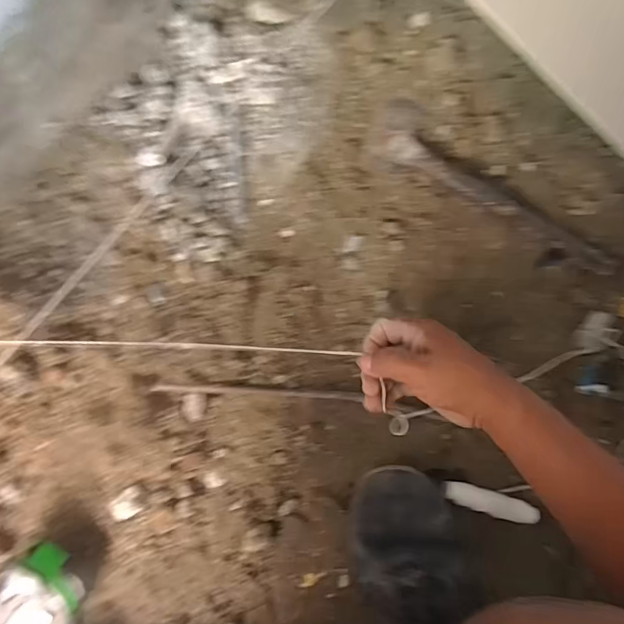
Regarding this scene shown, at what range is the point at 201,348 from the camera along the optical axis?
1.512 ft

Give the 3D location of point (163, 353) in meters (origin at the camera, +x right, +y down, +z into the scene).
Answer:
(-0.148, 0.043, 0.464)

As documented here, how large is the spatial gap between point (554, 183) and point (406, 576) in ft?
1.38

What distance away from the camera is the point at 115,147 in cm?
46.7

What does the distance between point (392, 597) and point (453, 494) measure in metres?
0.12

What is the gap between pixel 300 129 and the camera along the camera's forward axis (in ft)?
1.56

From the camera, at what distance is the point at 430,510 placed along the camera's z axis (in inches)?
16.78

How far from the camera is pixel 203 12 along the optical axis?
469mm

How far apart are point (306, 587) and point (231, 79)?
20.73 inches

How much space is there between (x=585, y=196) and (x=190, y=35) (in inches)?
16.60

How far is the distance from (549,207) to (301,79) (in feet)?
0.95

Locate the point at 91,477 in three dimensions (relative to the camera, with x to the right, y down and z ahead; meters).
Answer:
(-0.220, 0.167, 0.461)

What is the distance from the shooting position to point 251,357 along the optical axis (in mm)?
465

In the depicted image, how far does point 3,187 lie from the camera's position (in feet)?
1.45

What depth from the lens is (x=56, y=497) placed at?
1.522ft

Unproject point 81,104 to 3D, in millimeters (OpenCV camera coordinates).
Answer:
(-210, -188, 444)

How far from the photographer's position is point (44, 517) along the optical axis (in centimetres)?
46.3

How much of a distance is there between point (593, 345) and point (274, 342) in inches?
13.12
